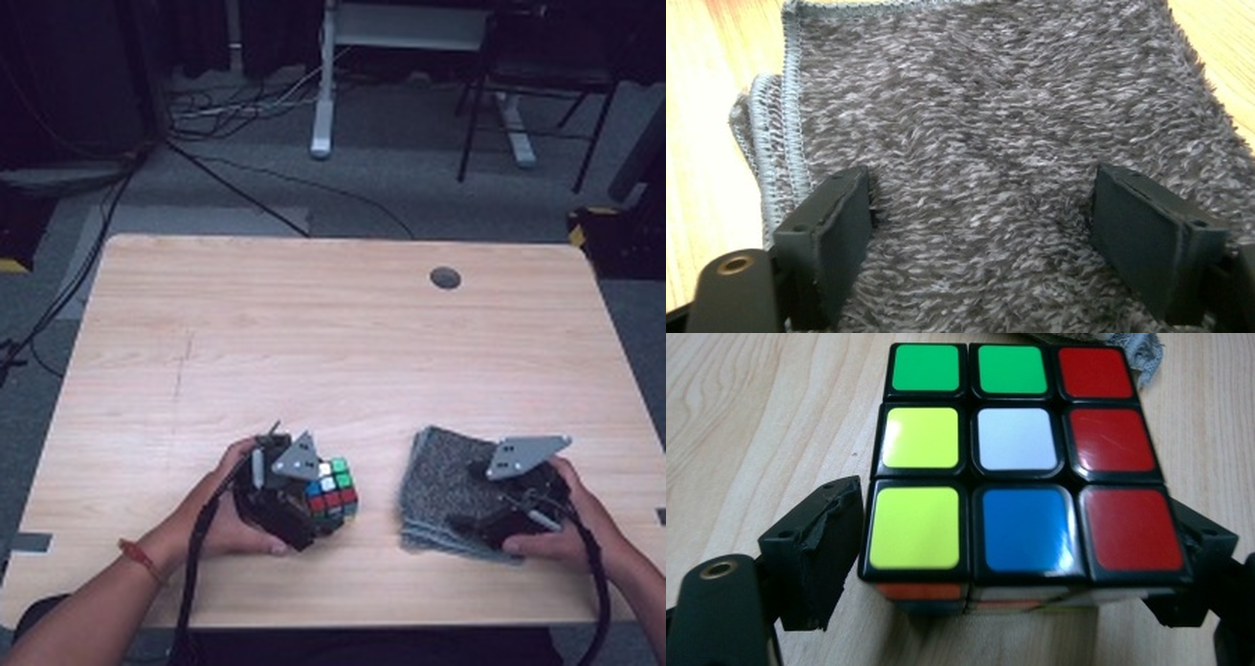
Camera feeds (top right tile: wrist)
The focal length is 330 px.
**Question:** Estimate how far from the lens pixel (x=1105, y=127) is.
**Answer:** Approx. 0.103 metres

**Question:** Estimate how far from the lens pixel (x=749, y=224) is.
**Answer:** Approx. 0.103 metres

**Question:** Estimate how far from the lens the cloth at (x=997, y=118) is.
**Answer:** Approx. 0.104 metres

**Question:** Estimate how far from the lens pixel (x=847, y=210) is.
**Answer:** Approx. 0.074 metres

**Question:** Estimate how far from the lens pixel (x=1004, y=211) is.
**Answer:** Approx. 0.091 metres

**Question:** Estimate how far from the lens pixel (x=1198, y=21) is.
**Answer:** Approx. 0.147 metres

